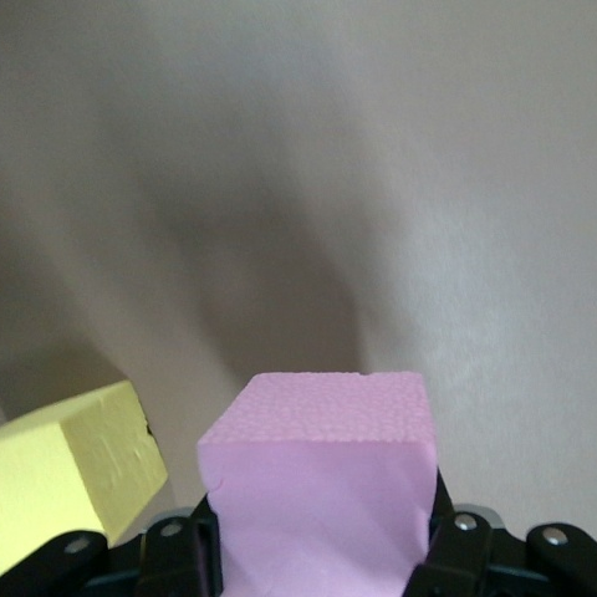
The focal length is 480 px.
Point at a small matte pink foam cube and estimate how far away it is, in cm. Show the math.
Position in the image: (319, 460)
Opposite edges: (206, 486), (435, 484)
Apparent size = √((435 - 206)² + (486 - 484)²) = 229 px
Actual size ≈ 5.6 cm
Depth = focal length × actual size / apparent size = 480 × 5.6 / 229 = 11.7 cm
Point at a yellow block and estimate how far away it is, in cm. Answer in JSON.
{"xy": [76, 463], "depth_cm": 19.8}
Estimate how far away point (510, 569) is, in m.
0.103
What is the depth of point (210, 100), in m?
0.235
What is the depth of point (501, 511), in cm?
26.2
